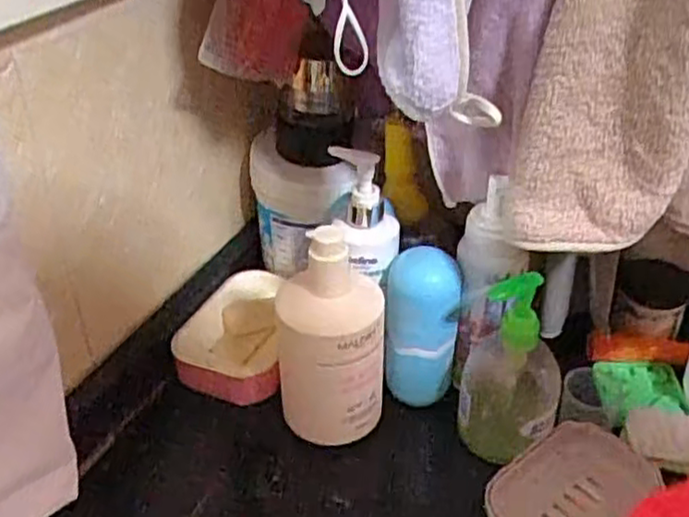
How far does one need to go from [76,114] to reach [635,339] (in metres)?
0.467

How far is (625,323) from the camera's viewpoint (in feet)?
2.000

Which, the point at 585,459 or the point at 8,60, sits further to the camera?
the point at 585,459

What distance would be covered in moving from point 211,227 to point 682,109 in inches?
15.72

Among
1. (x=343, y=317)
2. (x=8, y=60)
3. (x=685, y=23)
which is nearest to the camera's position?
(x=685, y=23)

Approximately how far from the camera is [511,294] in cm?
46.8

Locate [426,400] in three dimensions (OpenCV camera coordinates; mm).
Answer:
(64, 111, 567)

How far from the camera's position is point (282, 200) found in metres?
0.615

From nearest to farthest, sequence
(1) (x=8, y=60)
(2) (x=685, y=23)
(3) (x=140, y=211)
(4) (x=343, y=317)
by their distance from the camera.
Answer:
(2) (x=685, y=23), (1) (x=8, y=60), (4) (x=343, y=317), (3) (x=140, y=211)

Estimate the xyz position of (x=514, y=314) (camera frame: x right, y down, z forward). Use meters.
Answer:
(0.116, 0.038, 0.486)

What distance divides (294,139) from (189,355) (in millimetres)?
202

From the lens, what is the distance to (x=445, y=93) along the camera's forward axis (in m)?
0.405

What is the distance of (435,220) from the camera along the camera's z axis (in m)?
0.657

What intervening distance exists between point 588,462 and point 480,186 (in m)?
0.209

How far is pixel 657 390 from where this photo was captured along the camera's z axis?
0.578 meters

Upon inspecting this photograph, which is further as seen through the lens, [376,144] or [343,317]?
[376,144]

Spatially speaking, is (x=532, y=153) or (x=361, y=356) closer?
(x=532, y=153)

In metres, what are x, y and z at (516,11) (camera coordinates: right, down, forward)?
(0.101, -0.145, 0.414)

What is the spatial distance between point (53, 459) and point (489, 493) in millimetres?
273

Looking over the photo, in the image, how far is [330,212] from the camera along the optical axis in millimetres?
609

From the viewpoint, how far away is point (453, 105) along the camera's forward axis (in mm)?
418

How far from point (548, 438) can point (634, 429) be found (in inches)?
2.96

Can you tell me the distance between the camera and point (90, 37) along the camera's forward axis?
0.465 m
